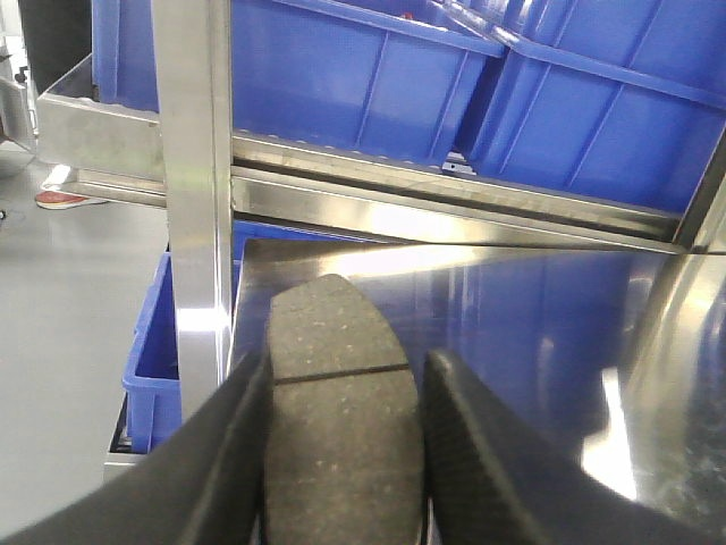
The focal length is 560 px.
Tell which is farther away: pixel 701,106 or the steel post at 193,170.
Pixel 701,106

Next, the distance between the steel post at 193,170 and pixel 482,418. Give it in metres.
Approximately 0.515 metres

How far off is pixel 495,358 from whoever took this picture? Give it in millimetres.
Approximately 476 millimetres

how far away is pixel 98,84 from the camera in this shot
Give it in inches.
Approximately 25.7 inches

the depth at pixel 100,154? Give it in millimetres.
Approximately 589 millimetres

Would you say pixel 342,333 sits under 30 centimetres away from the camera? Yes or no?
Yes

